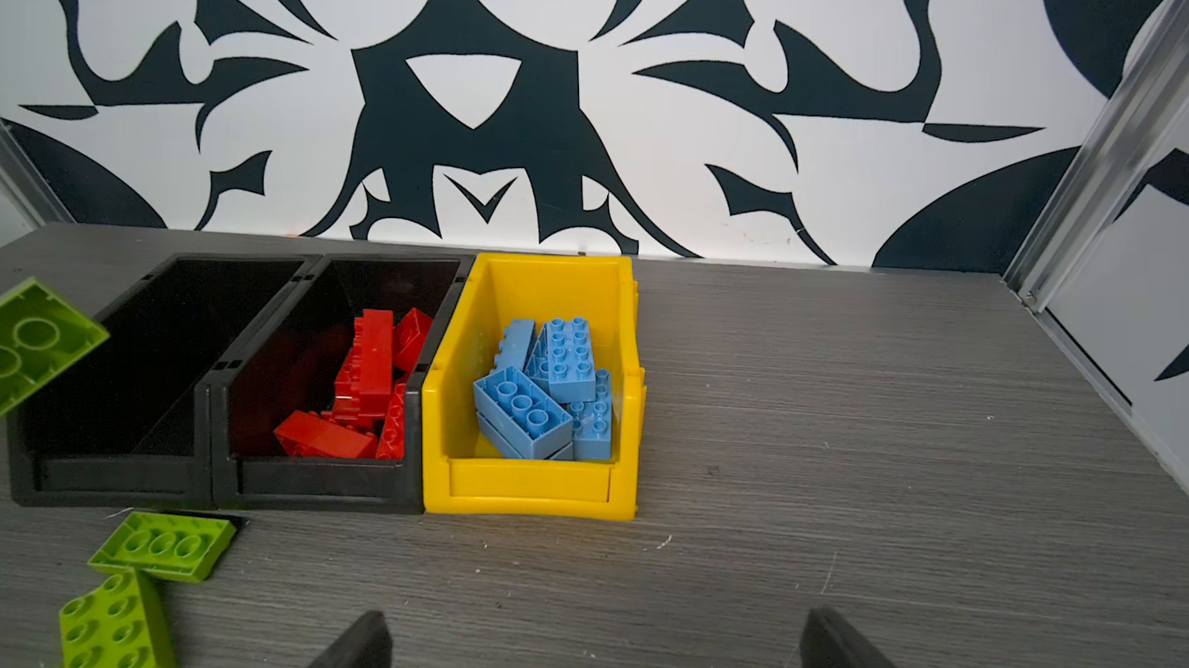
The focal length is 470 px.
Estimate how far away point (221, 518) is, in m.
0.294
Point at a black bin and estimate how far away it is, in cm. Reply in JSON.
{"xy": [281, 383], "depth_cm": 30.6}
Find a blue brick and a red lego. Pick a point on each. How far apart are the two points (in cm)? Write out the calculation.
Blue brick: at (525, 415), depth ≈ 29.0 cm
Red lego: at (402, 336), depth ≈ 34.6 cm
Gap in the image plane ≈ 10.9 cm
Depth gap = 34.6 − 29.0 = 5.6 cm
Total distance = √(gap in the image plane² + depth gap²) = √(10.9² + 5.6²) = 12.3 cm
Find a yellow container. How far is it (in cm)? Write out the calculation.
Location: (515, 286)
Edges: (528, 513), (539, 256)
Size in pixels = √((539 − 528)² + (513 − 256)²) = 257 px
Physical size ≈ 18.0 cm
Distance = focal length × physical size / size in pixels = 470 × 18.0 / 257 = 32.9 cm
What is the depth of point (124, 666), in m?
0.222
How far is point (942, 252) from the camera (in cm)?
49.2
